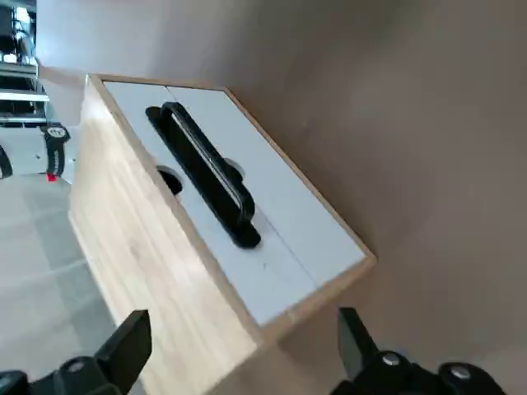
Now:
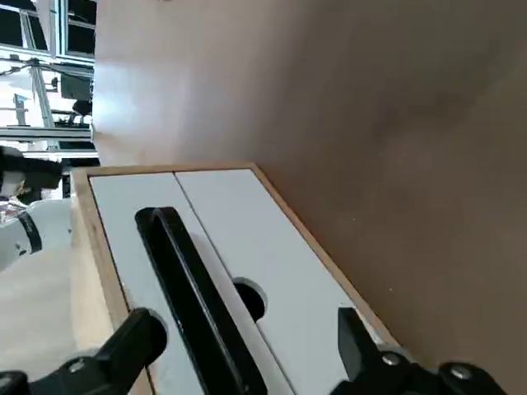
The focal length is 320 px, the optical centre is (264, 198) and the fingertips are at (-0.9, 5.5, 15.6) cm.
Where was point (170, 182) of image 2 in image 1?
[164, 92]
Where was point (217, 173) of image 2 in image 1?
[199, 91]
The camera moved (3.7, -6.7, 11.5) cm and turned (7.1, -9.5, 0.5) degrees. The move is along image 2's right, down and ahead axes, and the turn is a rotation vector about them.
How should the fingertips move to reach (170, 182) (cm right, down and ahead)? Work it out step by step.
Match in image 1: (164, 92)
Lens distortion: small
Without the rotation = (164, 92) rotated by (-7.1, 9.5, -0.5) degrees = (221, 138)
Disparity in x = 221 - 170 = 51 px
Pixels from centre = 221 - 264 = -43 px
Depth = (focal length * move right - pixels from centre * move ahead) / disparity = (320 * 3.7 - (-43) * 11.5) / 51 = (1184 - (-494.5)) / 51 = 1678.5 / 51 = 32.9 cm
Right of the camera = (x - centre x) * depth / focal length = (170 - 264) * 32.9 / 320 = -9.7 cm
Down from the camera = (y - centre y) * depth / focal length = (182 - 198) * 32.9 / 320 = -1.6 cm
Offset = (right, down, depth) - fingertips = (-9.7, -1.6, 32.9) - (-0.9, 5.5, 15.6) = (-8.8, -7.1, 17.3) cm
Between the fingers? no
